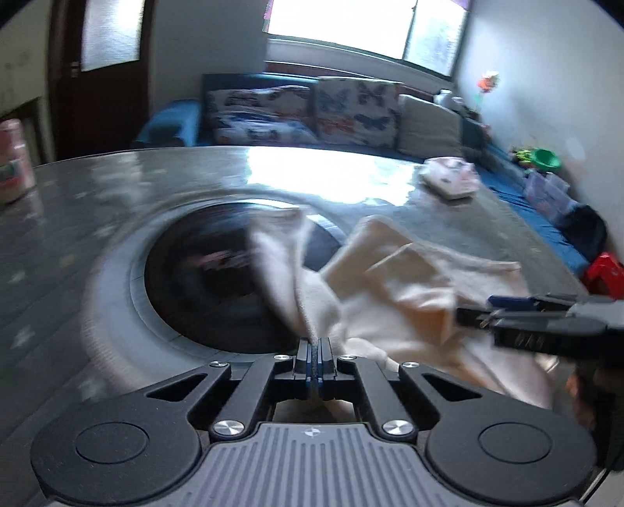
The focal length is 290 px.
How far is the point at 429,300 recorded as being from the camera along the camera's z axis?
0.253 metres

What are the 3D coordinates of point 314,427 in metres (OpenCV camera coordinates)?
(0.000, 0.035, 0.061)

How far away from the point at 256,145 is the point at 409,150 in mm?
1087

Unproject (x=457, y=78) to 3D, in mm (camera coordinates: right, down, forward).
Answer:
(1560, -2127, 2326)

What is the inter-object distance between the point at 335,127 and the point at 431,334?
5.616 feet

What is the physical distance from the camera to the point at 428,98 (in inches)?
87.09

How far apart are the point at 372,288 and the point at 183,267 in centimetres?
18.7

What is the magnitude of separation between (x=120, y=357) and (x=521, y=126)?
285.0 cm

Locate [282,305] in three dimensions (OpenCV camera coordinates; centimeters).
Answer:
(-2.6, 2.5, 23.6)

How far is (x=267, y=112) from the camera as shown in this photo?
1.494m

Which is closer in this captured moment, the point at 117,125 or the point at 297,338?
the point at 297,338

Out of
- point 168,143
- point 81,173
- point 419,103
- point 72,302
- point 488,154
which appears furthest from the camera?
point 488,154

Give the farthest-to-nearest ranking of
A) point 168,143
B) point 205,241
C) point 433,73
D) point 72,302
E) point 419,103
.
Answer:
point 433,73 → point 419,103 → point 168,143 → point 205,241 → point 72,302

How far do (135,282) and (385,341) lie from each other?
0.233 metres

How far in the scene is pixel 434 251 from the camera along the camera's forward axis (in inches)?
13.51

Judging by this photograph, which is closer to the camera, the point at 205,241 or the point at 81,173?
the point at 205,241

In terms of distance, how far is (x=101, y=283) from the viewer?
22.9 centimetres

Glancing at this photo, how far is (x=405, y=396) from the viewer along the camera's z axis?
83 mm

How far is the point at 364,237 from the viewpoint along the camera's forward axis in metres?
0.299

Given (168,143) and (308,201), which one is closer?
(308,201)

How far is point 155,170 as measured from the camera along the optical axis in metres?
0.406

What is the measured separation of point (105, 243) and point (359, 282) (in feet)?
0.934

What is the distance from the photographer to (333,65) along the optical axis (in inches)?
81.15
